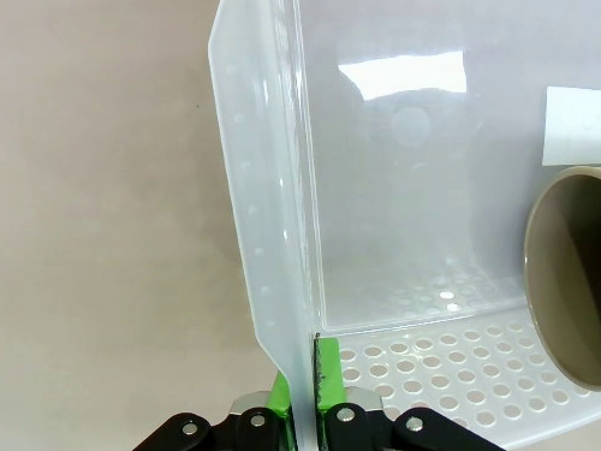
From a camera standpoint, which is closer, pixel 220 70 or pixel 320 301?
pixel 220 70

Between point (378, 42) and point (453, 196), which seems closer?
point (378, 42)

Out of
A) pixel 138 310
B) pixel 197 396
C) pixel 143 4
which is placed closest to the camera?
pixel 143 4

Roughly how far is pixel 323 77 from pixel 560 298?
0.15 metres

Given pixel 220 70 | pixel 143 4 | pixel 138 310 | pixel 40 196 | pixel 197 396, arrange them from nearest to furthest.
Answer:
1. pixel 220 70
2. pixel 143 4
3. pixel 40 196
4. pixel 138 310
5. pixel 197 396

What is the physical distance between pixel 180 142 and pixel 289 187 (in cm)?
8.2

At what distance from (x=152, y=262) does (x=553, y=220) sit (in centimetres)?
18.4

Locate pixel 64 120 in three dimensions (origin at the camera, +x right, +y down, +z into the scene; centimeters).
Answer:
(-9.5, -4.3, 15.4)

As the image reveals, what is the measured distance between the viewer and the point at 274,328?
10.3cm

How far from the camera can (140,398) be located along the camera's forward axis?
0.22 m

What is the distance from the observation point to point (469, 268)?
7.56 inches

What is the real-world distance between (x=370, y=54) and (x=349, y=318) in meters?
0.12

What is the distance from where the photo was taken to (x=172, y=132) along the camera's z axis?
16.0cm

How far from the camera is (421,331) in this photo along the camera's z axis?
19.8cm

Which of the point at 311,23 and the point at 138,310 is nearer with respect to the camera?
the point at 311,23

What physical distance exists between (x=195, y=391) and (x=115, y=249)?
9.1cm

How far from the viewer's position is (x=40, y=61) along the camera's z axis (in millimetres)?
143

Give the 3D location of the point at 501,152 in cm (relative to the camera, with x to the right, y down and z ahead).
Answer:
(8.5, -3.1, 16.9)

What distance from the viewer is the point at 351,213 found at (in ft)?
0.58

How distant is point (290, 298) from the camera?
0.10 m

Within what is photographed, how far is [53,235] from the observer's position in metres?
0.17

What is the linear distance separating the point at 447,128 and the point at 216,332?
0.453ft

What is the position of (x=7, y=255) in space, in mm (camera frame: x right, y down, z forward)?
(-142, 14, 178)
